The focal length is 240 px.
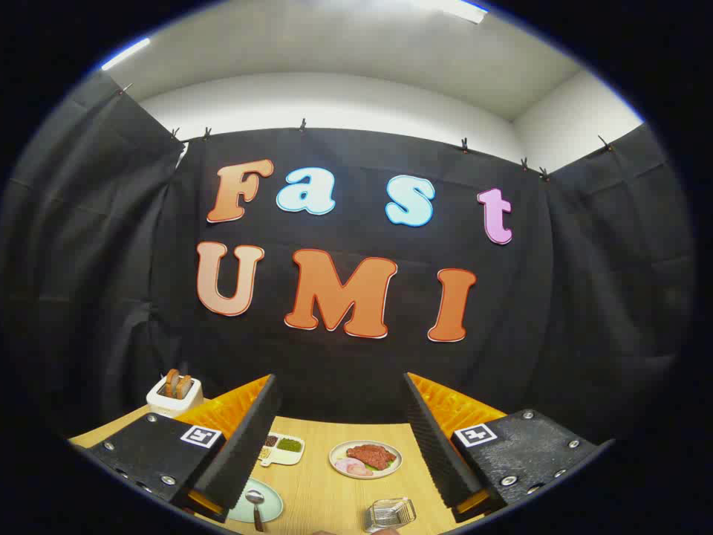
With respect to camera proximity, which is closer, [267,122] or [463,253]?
[463,253]

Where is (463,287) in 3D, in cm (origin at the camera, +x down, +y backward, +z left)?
(7.9, -82.9, -39.4)

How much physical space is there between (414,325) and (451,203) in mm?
556

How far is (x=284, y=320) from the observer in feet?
2.699

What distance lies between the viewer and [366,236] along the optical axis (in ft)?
2.836

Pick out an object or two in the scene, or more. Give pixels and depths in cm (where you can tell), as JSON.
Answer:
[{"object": "wooden table", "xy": [322, 490]}, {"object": "pale green plate", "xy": [269, 510]}, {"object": "wire cutlery holder", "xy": [390, 513]}, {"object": "white toaster", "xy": [175, 393], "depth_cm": 41.0}]

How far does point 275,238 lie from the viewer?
87.0 centimetres

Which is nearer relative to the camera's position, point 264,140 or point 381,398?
point 381,398

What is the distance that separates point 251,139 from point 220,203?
0.418 metres

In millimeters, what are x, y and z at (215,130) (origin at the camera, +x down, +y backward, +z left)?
(-927, -1010, 795)

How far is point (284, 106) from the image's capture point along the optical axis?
102.2 centimetres

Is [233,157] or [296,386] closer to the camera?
[296,386]

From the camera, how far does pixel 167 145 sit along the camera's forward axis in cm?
86.4

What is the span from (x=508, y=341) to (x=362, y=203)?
84.8 cm

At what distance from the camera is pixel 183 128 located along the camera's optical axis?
1.027 m

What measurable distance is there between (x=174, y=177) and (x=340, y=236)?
98.1cm

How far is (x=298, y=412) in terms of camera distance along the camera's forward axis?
2.515 feet

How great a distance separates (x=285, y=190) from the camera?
0.908 meters
